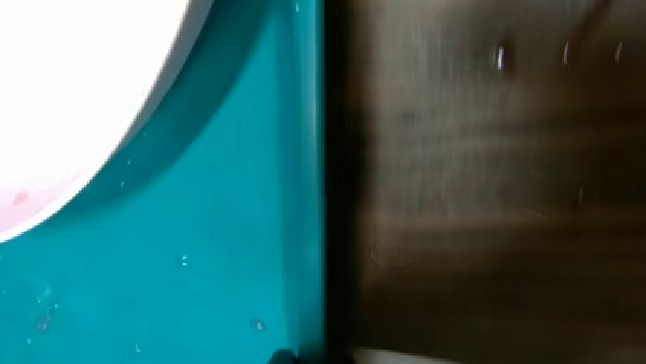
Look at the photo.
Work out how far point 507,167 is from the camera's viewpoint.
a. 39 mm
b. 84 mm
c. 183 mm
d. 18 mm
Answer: b.
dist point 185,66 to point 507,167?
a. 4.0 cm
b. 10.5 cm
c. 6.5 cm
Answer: c.
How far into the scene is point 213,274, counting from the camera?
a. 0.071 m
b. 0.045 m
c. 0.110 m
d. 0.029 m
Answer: c.
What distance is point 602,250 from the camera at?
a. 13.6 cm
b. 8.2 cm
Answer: b.
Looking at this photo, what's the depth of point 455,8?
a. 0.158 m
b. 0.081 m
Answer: b.
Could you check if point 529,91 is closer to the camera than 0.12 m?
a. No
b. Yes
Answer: b.
